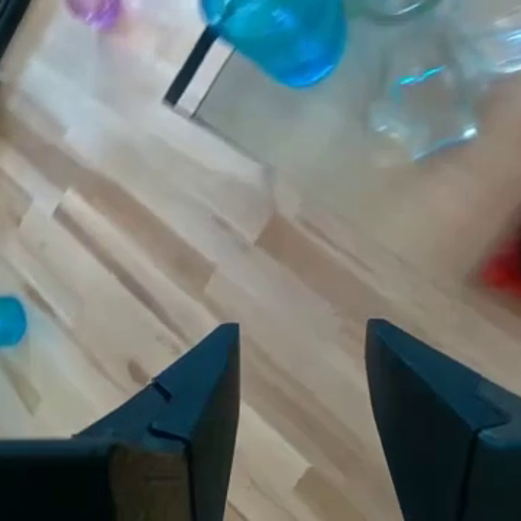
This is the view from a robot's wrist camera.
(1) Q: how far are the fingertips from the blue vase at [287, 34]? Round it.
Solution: Approximately 19 centimeters
